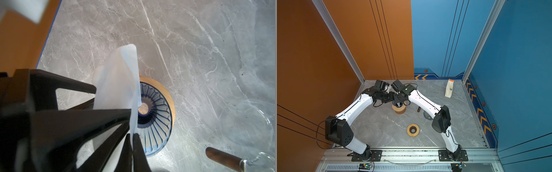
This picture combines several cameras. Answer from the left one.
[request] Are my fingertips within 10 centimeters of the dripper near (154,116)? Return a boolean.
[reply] True
